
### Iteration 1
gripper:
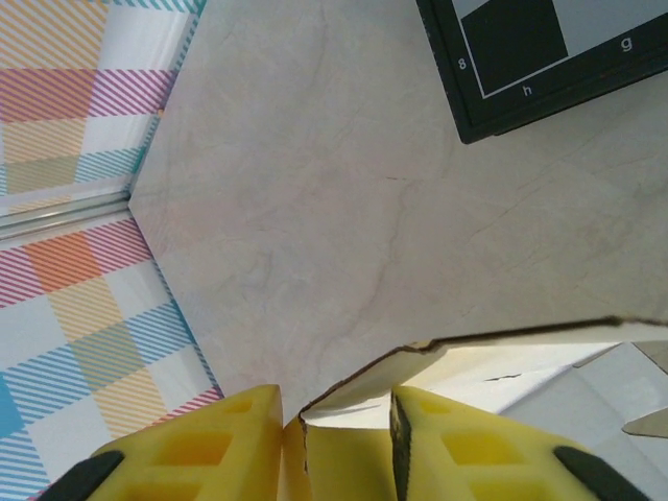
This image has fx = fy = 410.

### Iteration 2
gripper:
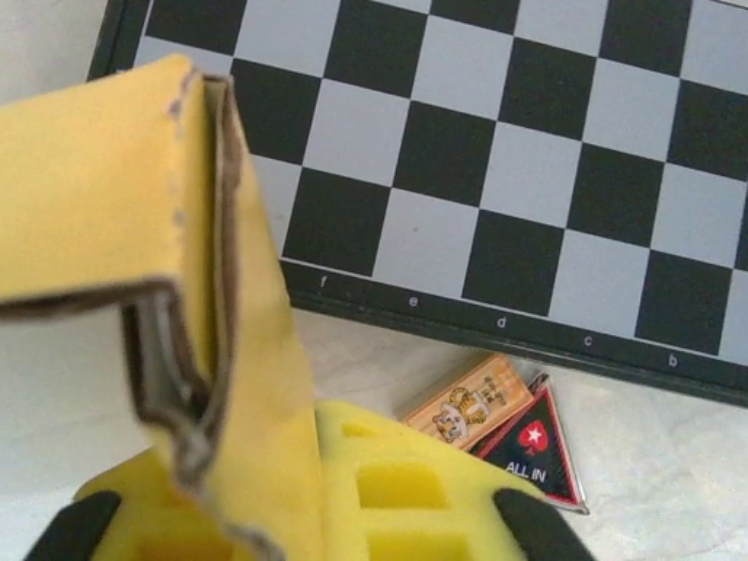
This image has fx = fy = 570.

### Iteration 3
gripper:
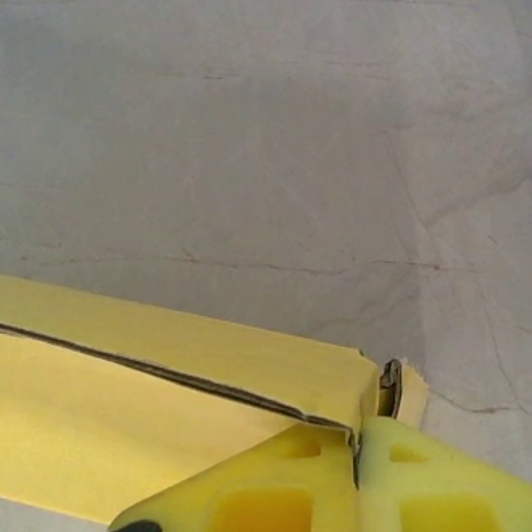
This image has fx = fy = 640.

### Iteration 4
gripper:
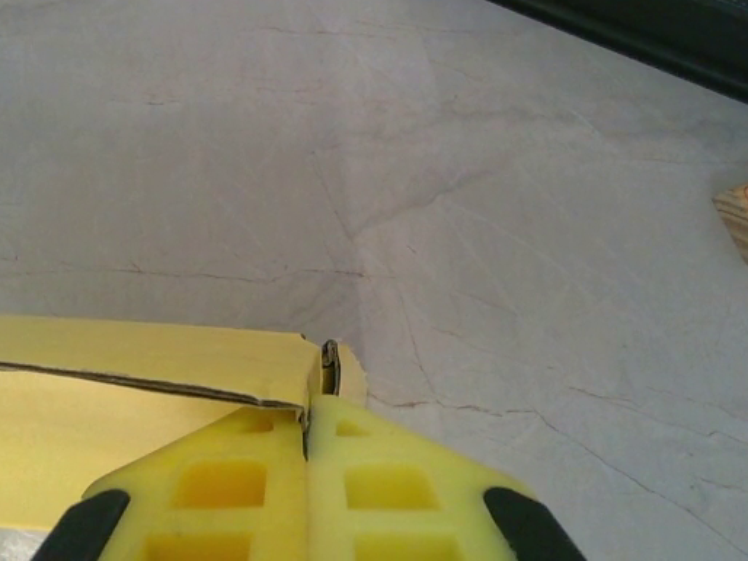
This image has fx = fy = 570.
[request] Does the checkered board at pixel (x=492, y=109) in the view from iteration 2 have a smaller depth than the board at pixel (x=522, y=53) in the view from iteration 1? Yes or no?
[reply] No
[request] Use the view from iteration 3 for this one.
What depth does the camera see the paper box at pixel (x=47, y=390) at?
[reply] 9.4 cm
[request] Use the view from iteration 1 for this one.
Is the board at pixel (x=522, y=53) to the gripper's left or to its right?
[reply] Right
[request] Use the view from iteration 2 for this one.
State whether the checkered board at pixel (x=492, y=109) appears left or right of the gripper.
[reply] Right
